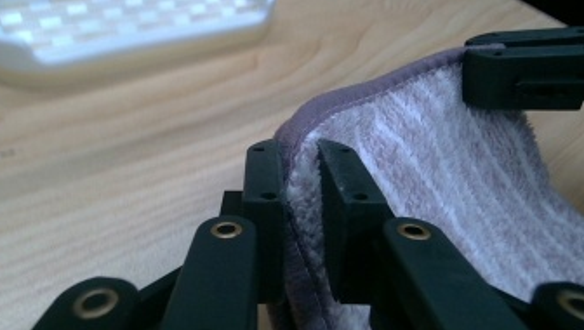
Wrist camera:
**Camera distance of point (32, 65)? Measure in meters.**
approximately 0.153 m

**depth check: point (536, 132) vs point (68, 270), which is farther**
point (536, 132)

**Find the real distance, not the image one, between point (503, 68) and point (536, 132). Measure in meters.**
approximately 0.133 m

**What depth does the camera see point (341, 124) at? Measure in meters.**
approximately 0.115 m

**Depth reading at point (503, 68)? Measure in meters.**
approximately 0.134 m

**Give the depth of point (46, 256) relative to the camera. Measure in meters.**
approximately 0.119 m

**Depth reading at point (296, 325)? Measure in meters.**
approximately 0.084 m

**If I drew a straight line from point (68, 270) to point (296, 325), how long would it be? Measure in meters.**
approximately 0.081 m

